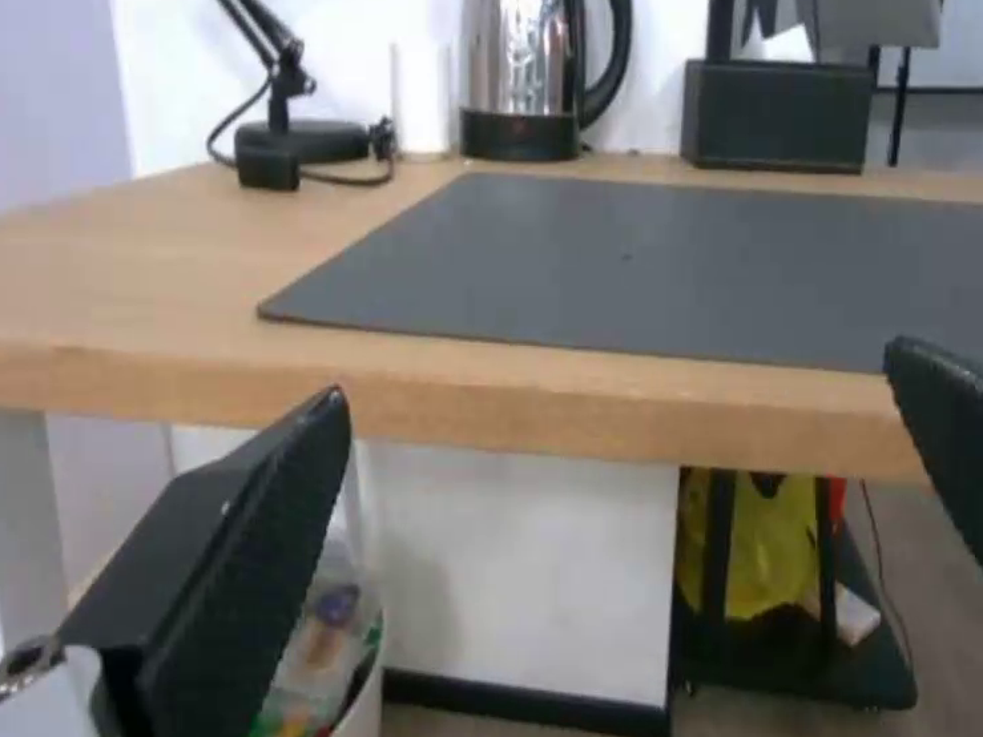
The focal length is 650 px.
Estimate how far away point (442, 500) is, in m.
1.119
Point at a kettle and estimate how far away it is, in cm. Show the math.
Location: (527, 103)
Opposite edges: (462, 22), (631, 25)
Span in pixels = sqrt((631 - 462)**2 + (25 - 22)**2) = 169 px
Actual span ~ 20.3 cm
Depth = focal length * actual span / span in pixels = 650 * 20.3 / 169 = 78.1 cm
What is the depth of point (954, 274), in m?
0.360
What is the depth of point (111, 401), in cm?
23.8
